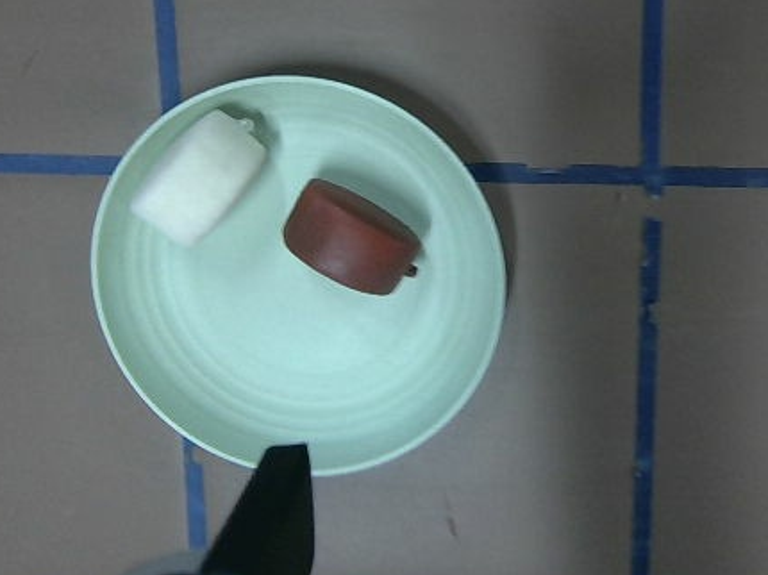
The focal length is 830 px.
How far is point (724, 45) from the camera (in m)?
0.41
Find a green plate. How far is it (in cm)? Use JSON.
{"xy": [249, 350], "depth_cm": 43.4}
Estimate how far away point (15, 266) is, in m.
0.43
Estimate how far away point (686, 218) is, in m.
0.43
